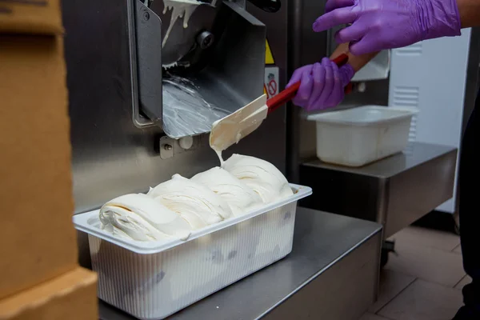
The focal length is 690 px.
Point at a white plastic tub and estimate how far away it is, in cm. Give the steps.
Position in the image: (362, 134)
Opposite edges: (317, 142), (410, 126)
Size in the image = sqrt((410 - 317)^2 + (142 - 126)^2) = 94 px
Real size ≈ 25.0 cm
Distance = focal length * real size / size in the image = 690 * 25.0 / 94 = 183.5 cm
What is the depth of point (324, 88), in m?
1.622
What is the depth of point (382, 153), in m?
1.873
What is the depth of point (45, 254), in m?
0.935
